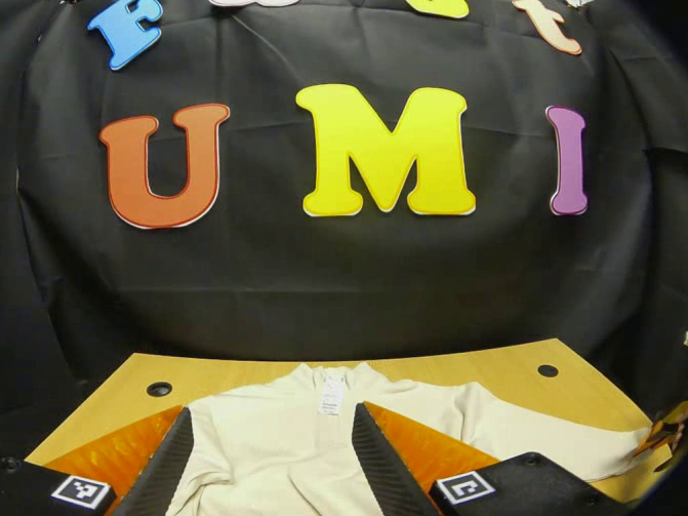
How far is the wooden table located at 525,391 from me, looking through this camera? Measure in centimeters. 52.2 cm
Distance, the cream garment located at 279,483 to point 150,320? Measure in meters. 0.524 m
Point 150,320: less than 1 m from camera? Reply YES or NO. YES
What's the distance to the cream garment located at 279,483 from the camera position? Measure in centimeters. 32.1 cm
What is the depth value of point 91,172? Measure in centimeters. 56.3 cm
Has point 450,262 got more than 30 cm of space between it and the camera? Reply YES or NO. YES
